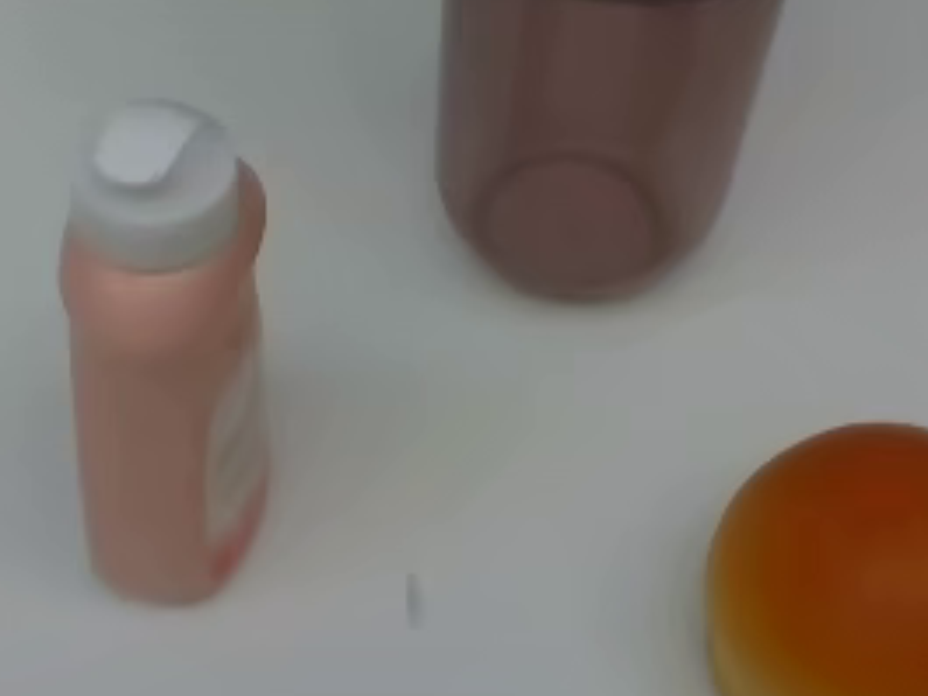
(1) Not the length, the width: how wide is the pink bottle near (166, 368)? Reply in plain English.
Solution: roughly 34 mm
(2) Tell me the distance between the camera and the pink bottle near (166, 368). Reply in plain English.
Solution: Maybe 353 mm.
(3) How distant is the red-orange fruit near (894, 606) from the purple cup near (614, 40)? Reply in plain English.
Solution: Roughly 113 mm.
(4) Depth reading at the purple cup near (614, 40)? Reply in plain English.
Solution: Maybe 387 mm.
